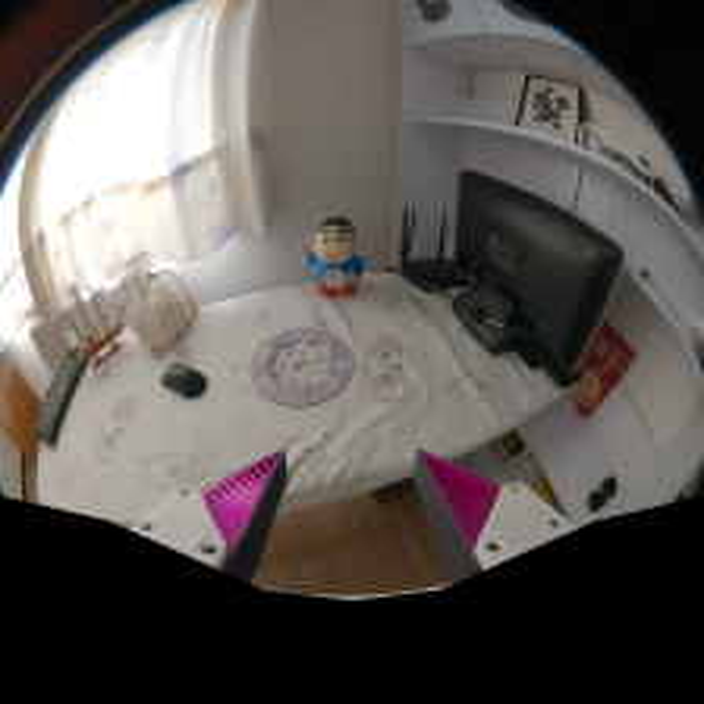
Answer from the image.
viewer distance to the monitor: 47.2cm
distance from the figurine near (334, 256) to the dark mouse near (187, 381): 44.7cm
width (the round mat): 22.5cm
more distant of the dark mouse / the figurine: the figurine
